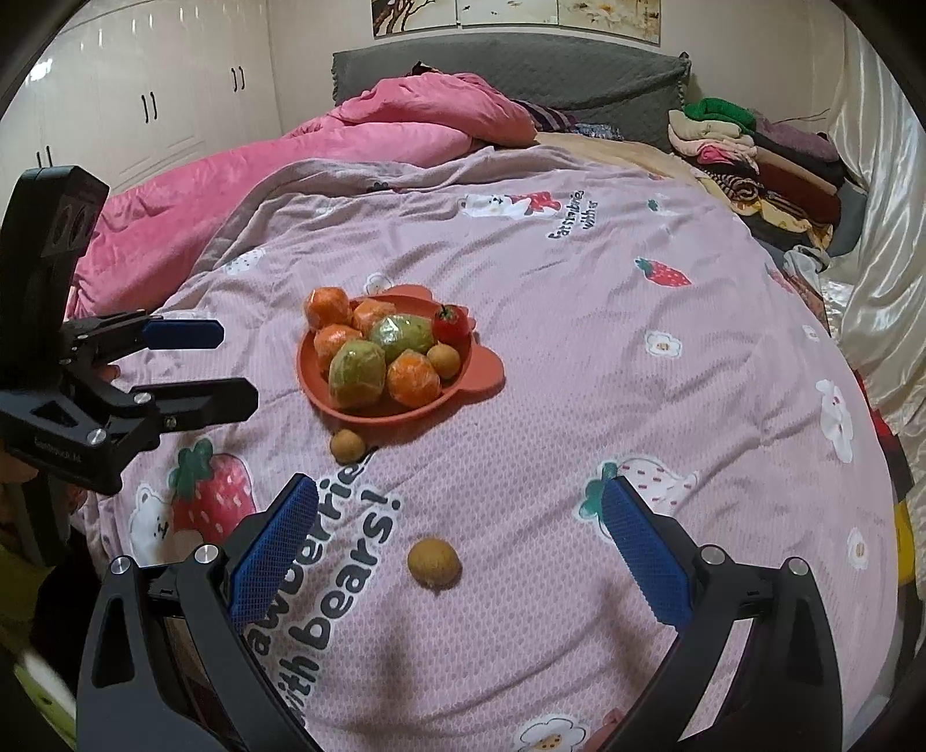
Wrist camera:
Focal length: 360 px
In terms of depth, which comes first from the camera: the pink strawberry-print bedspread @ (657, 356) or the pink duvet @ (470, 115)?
The pink strawberry-print bedspread
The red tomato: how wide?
2.6 centimeters
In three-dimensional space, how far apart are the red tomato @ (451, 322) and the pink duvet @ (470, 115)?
87.3 centimeters
